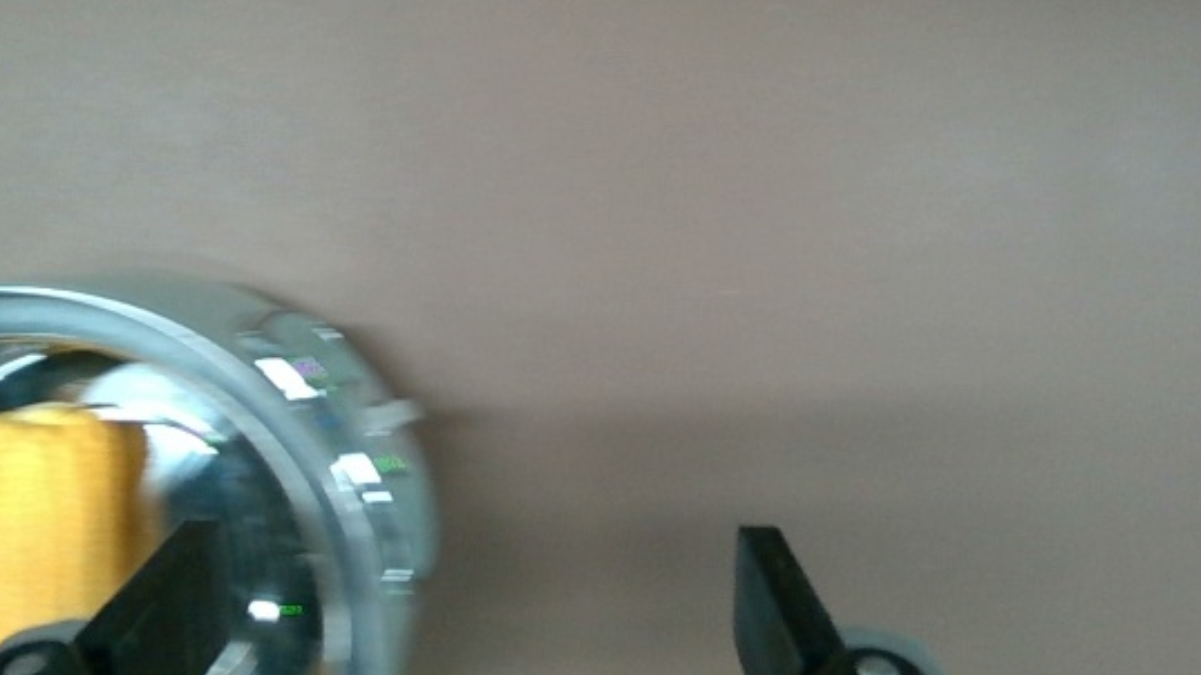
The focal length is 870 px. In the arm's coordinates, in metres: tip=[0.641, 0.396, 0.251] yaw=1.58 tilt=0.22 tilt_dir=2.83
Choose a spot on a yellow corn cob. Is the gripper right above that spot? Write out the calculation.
Yellow corn cob: at (57, 524)
Going straight down, the gripper lands at: (484, 402)
Gap right in the picture ≈ -0.145 m
Gap up in the picture ≈ -0.027 m
Picture right, in the arm's axes = (cos(yaw), sin(yaw)) = (cos(1.58), sin(1.58)) = (-0.009, 1.000)
Picture up, in the arm's axes = (-sin(yaw), cos(yaw)) = (-1.000, -0.009)
Move = gap right × picture right + gap up × picture up = -0.145 × (-0.009, 1.000) + (-0.027) × (-1.000, -0.009) = (0.028, -0.145) m
Goal = tip + move = (0.641, 0.396) + (0.028, -0.145) = (0.669, 0.251) m
Distance to move = √(0.028² + (-0.145)²) = 0.148 m
Lined up (within 0.02 m)? 0.148 ≥ 0.02, so no
